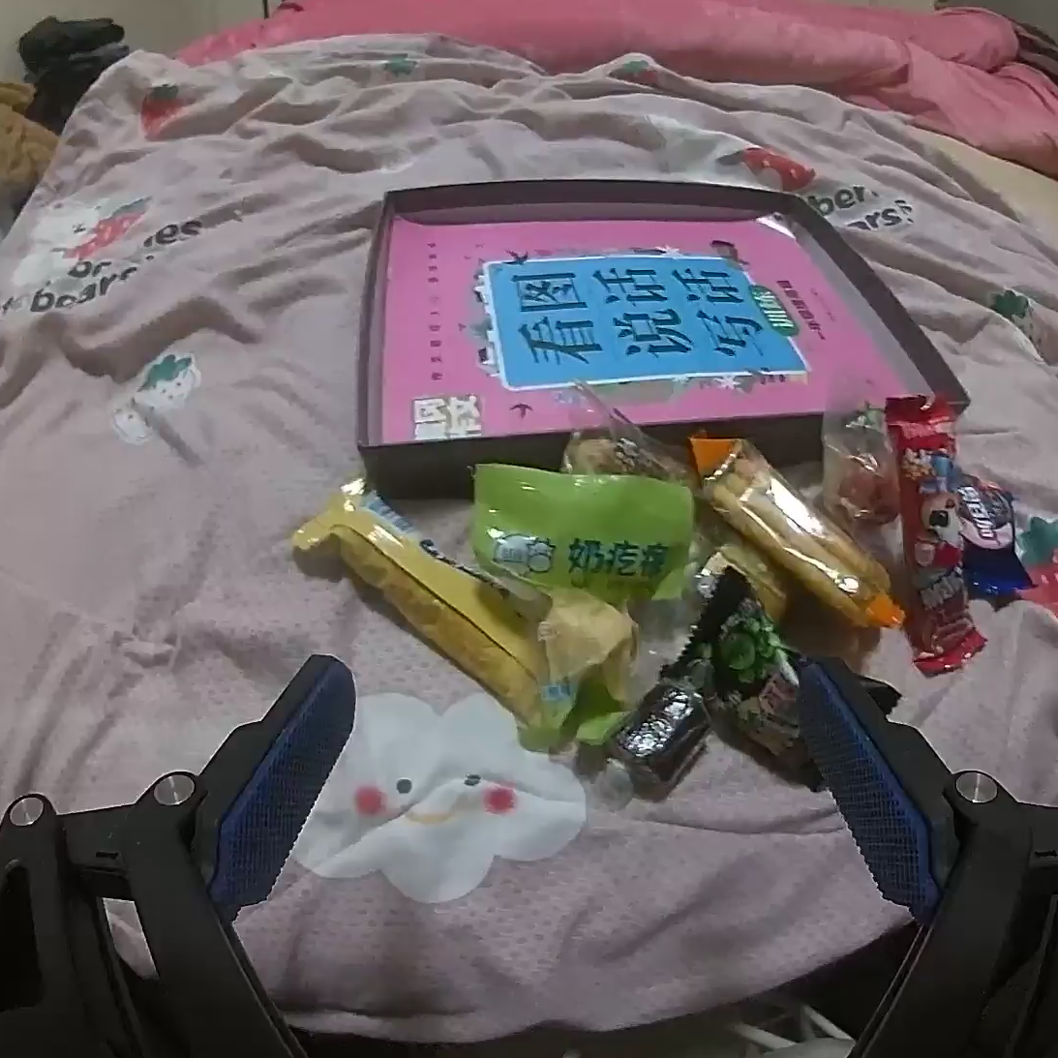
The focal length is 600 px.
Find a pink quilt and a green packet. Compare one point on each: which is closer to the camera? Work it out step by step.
Pink quilt: pixel (690, 29), depth ≈ 62.6 cm
Green packet: pixel (584, 536), depth ≈ 19.1 cm
Comparison: 19.1 < 62.6
Closer: green packet
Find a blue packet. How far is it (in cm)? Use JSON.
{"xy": [985, 536], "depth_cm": 22.4}
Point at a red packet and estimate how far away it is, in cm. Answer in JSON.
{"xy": [931, 532], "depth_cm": 20.0}
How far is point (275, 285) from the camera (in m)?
0.307
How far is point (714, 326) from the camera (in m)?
0.323
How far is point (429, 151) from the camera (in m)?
0.428
